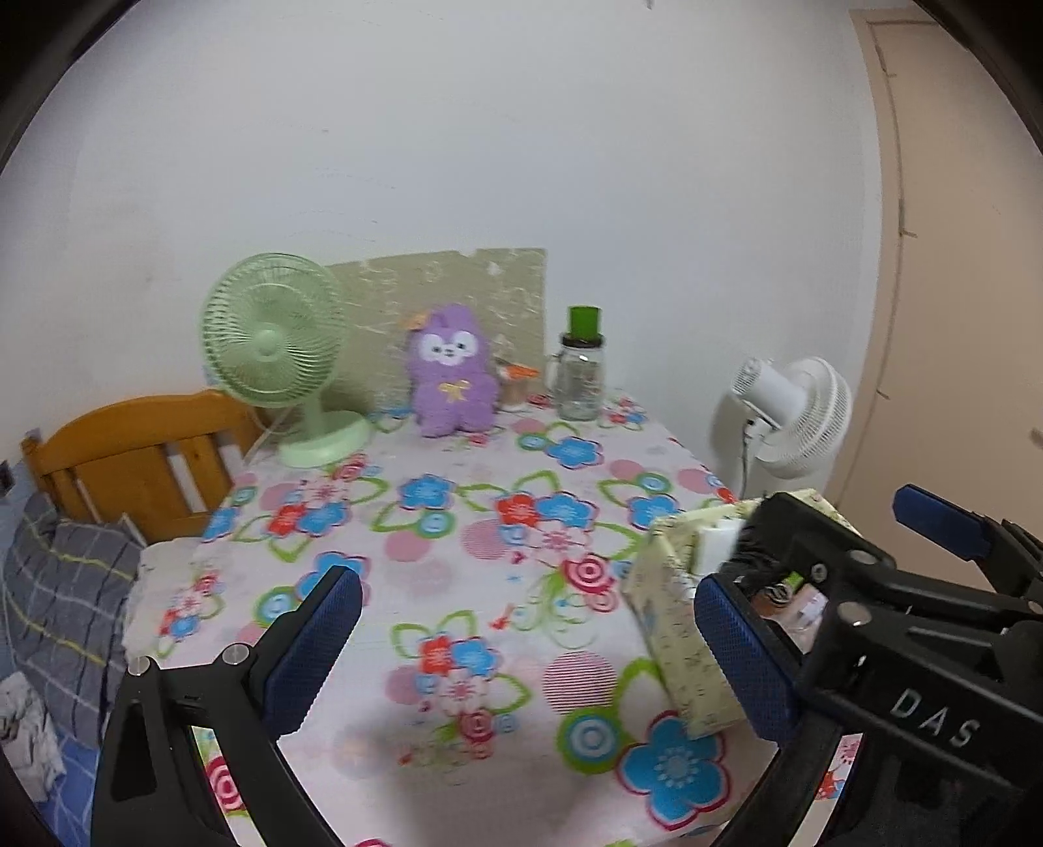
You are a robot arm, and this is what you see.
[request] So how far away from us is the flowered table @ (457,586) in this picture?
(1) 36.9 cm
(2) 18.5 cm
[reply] 1
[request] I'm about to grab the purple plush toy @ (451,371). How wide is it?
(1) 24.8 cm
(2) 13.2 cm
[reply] 2
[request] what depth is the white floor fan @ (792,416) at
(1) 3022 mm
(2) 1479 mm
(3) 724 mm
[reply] 3
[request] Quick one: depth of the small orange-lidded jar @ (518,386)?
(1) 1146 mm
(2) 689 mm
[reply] 2
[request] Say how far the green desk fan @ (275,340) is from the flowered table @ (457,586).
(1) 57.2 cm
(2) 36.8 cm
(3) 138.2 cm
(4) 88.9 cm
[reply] 2
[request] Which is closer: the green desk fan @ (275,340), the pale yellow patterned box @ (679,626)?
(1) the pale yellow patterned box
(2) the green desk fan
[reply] 1
